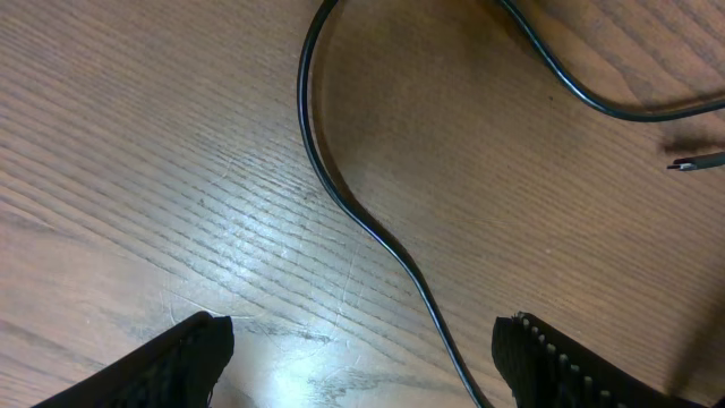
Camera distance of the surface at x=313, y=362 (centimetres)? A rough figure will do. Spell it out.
twenty-one centimetres

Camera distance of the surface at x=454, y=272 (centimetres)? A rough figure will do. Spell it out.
twenty centimetres

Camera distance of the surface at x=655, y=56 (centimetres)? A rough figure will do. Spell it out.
eighteen centimetres

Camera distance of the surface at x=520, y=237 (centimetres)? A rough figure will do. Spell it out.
twenty centimetres

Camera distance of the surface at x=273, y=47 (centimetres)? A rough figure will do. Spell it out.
seventeen centimetres

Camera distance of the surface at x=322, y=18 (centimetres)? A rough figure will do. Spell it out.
seventeen centimetres

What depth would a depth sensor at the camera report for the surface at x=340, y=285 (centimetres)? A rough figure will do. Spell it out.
twenty centimetres

